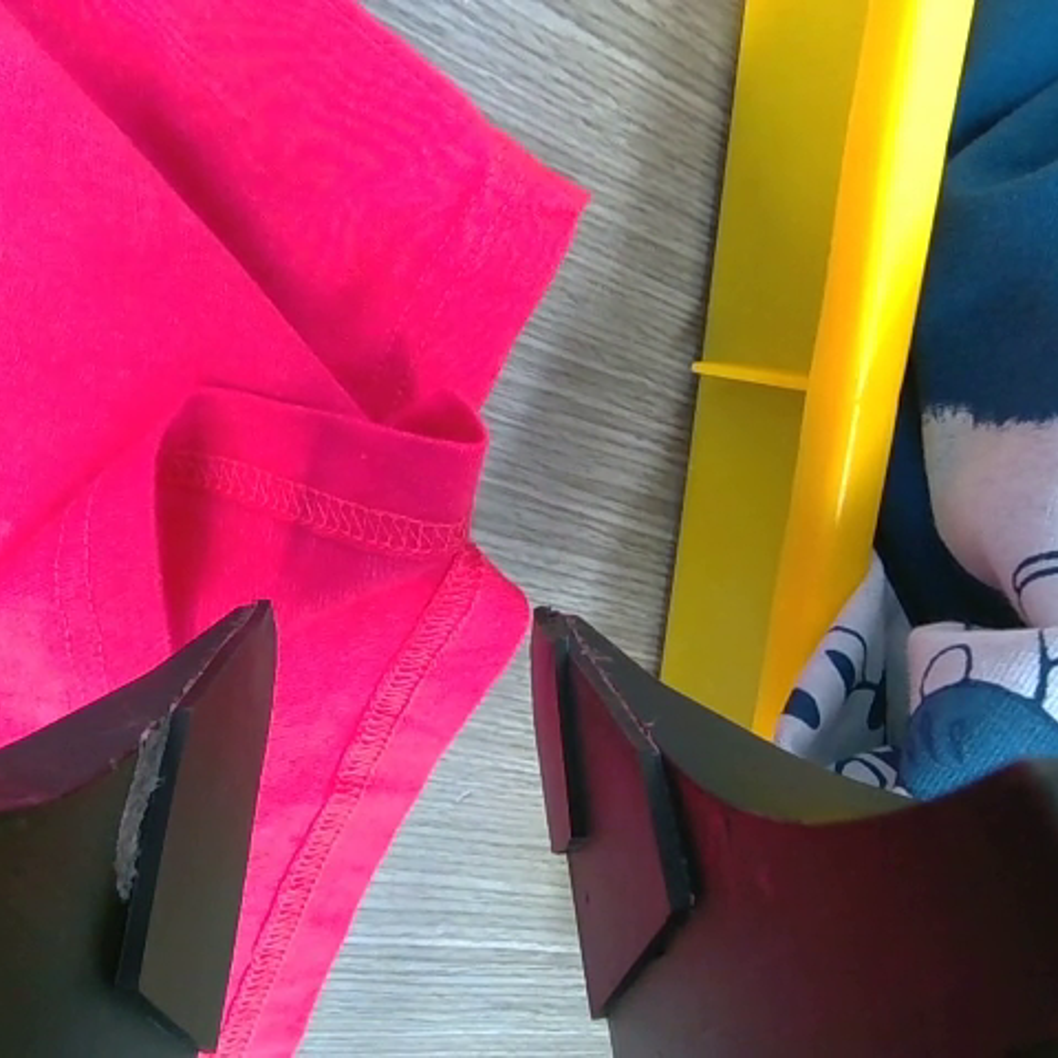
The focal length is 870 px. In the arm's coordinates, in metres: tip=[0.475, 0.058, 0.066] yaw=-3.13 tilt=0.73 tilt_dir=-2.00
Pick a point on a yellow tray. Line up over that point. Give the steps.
Yellow tray: at (847, 82)
Spot straight below the gripper: (367, 594)
Gap right in the picture: about 0.086 m
Gap up in the picture: about 0.096 m
Picture right, in the arm's axes = (cos(yaw), sin(yaw)) = (cos(-3.13), sin(-3.13)) = (-1.000, -0.012)
Picture up, in the arm's axes = (-sin(yaw), cos(yaw)) = (0.012, -1.000)
Move = gap right * picture right + gap up * picture up = 0.086 * (-1.000, -0.012) + 0.096 * (0.012, -1.000) = (-0.085, -0.097) m
Target = tip + move = (0.475, 0.058) + (-0.085, -0.097) = (0.390, -0.039) m
Distance to move = sqrt((-0.085)^2 + (-0.097)^2) = 0.129 m
Lined up before moving (within 0.02 m)? 0.129 >= 0.02, so no
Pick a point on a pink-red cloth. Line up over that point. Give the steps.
Pink-red cloth: at (122, 307)
Spot straight below the gripper: (367, 594)
Gap right in the picture: about -0.041 m
Gap up in the picture: about 0.055 m
Picture right, in the arm's axes = (cos(yaw), sin(yaw)) = (cos(-3.13), sin(-3.13)) = (-1.000, -0.012)
Picture up, in the arm's axes = (-sin(yaw), cos(yaw)) = (0.012, -1.000)
Move = gap right * picture right + gap up * picture up = -0.041 * (-1.000, -0.012) + 0.055 * (0.012, -1.000) = (0.042, -0.055) m
Target = tip + move = (0.475, 0.058) + (0.042, -0.055) = (0.517, 0.003) m
Distance to move = sqrt(0.042^2 + (-0.055)^2) = 0.069 m
Lined up before moving (within 0.02 m)? 0.069 >= 0.02, so no
